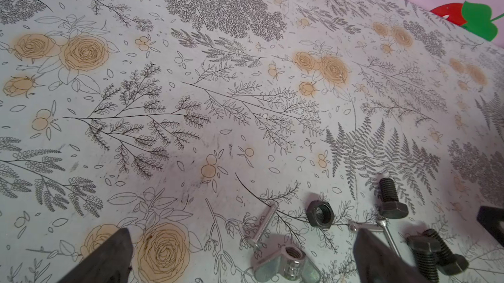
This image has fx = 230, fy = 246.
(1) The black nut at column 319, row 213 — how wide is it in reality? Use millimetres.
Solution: ~25 mm
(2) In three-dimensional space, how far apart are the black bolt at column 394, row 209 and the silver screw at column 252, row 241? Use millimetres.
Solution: ~133 mm
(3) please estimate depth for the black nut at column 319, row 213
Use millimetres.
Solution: ~208 mm
